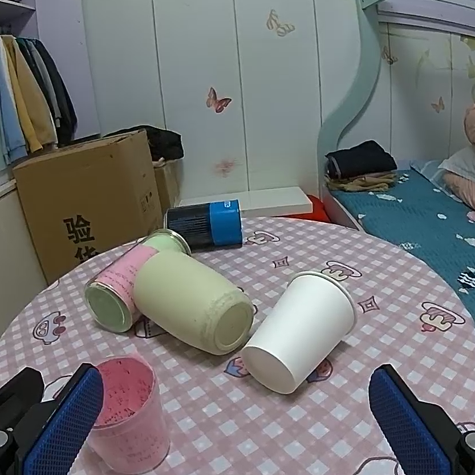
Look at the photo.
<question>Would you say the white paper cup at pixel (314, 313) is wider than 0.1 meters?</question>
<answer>No</answer>
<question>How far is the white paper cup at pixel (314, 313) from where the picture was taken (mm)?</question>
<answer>About 273 millimeters</answer>
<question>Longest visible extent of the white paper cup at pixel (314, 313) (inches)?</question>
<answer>About 4.1 inches</answer>
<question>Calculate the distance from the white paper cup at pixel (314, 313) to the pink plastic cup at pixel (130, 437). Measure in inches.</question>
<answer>About 6.5 inches</answer>
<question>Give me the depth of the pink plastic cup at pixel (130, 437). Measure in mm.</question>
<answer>About 195 millimeters</answer>
